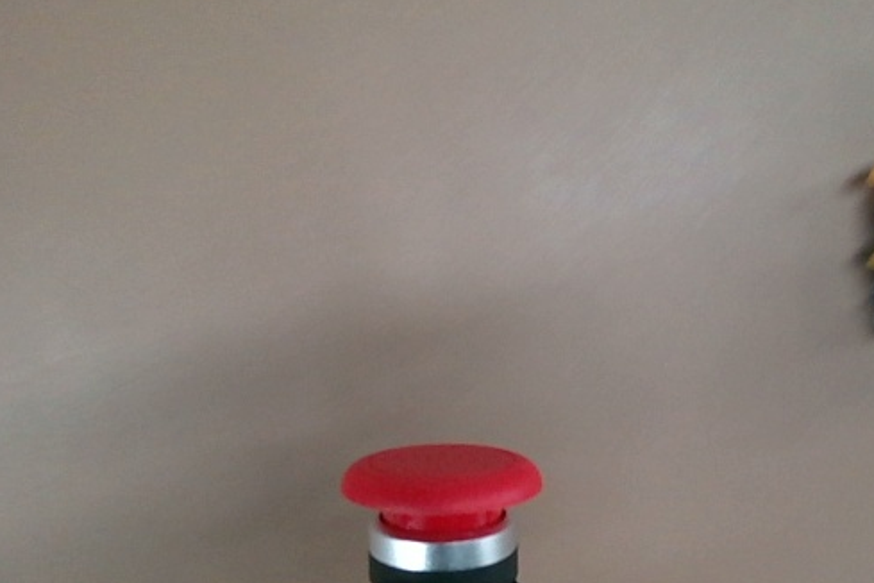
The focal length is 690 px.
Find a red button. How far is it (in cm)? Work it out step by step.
Pixel: (431, 490)
Edge pixels: (344, 492), (538, 492)
Size in the image = 538 - 344 = 194 px
Physical size ≈ 3.8 cm
Distance = focal length * physical size / size in the image = 690 * 3.8 / 194 = 13.5 cm
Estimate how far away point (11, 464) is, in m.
0.343
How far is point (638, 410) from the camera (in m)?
0.341
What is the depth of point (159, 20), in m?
0.302
